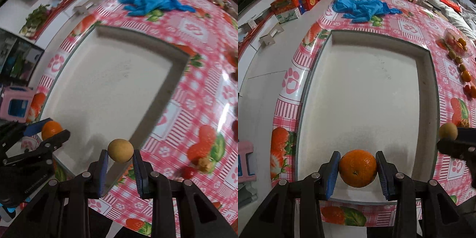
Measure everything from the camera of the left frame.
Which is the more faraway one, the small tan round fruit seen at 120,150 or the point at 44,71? The point at 44,71 lies farther out.
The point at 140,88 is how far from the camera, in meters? About 0.190 metres from the camera.
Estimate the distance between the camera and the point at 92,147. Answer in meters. It's about 0.209 metres away.
